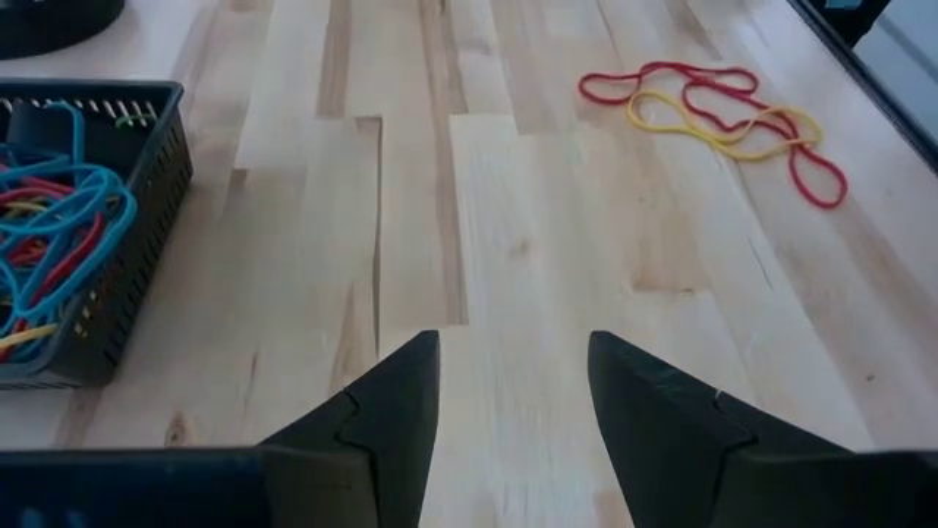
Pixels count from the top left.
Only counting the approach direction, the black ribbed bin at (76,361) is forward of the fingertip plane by 2.2in.
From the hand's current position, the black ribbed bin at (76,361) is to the left.
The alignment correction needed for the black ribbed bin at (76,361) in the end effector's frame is 6.2in to the left and 1.4in down.
